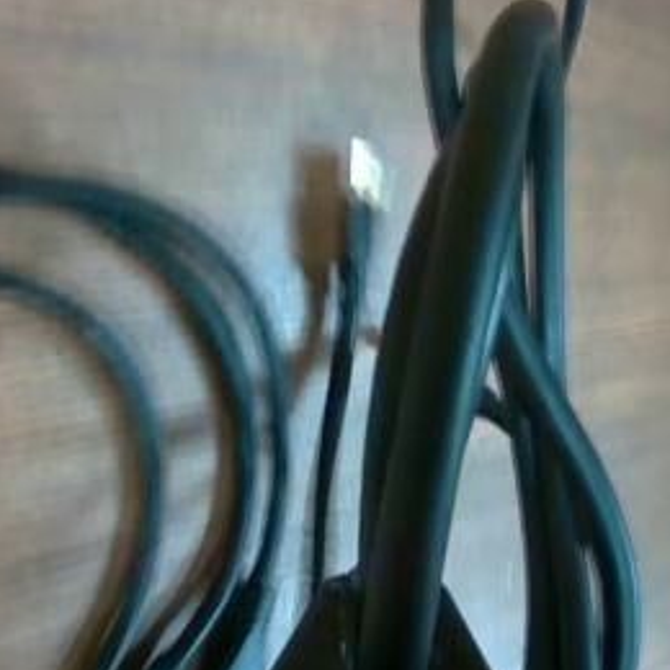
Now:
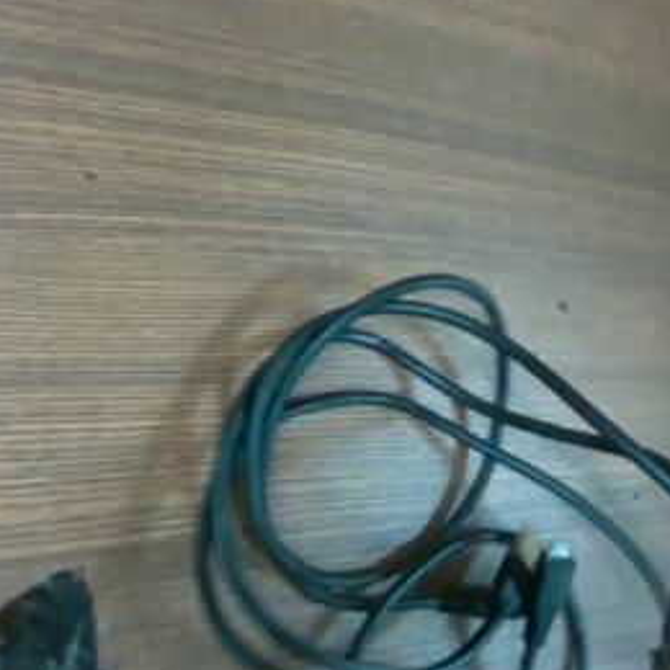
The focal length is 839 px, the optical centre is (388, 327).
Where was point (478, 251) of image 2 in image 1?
[334, 90]
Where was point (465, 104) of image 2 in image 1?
out of view
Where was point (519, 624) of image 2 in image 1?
hidden
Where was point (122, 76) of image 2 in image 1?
out of view
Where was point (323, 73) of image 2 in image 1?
out of view
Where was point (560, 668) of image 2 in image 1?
out of view
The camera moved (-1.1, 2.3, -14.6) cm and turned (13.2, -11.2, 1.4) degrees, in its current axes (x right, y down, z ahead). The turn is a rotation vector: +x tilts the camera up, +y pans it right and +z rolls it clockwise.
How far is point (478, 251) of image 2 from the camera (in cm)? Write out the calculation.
Match in image 1: (334, 90)
Lens distortion: small
Corrected for the turn = (334, 90) rotated by (-13.2, 11.2, -1.4) degrees = (495, 288)
Disparity in y = 288 − 251 = 37 px
Pixels from centre = 288 − 327 = -39 px
Depth = (focal length × move down − pixels from centre × move ahead) / disparity = (839 × 2.3 − (-39) × (-14.6)) / 37 = (1929.7 − 569.4) / 37 = 1360.3 / 37 = 36.8 cm
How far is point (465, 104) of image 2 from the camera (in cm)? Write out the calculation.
Match in image 1: out of view, so can't triangulate
Estimated depth ≈ 37.4 cm
